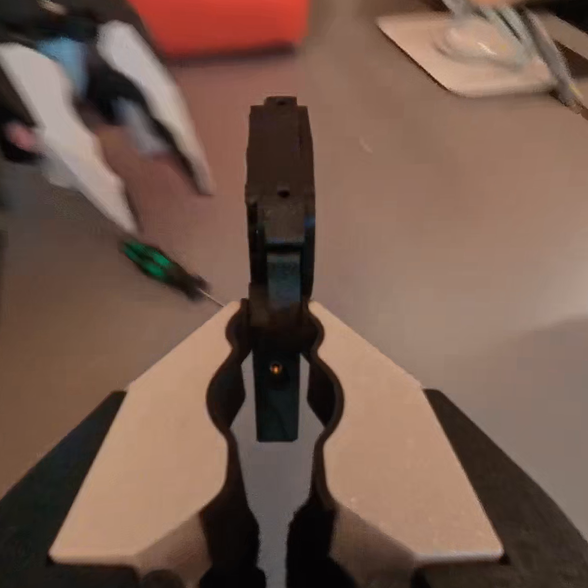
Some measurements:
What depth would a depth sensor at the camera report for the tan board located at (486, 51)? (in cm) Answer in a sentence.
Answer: Relative to the camera, the tan board located at (486, 51) sits at a depth of 59.9 cm.
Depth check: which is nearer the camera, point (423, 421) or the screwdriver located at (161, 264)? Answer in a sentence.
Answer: Measured from the camera, the closer of point (423, 421) and the screwdriver located at (161, 264) is point (423, 421).
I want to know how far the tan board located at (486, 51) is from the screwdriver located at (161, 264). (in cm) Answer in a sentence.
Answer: The distance separating the tan board located at (486, 51) and the screwdriver located at (161, 264) is roughly 52.4 cm.
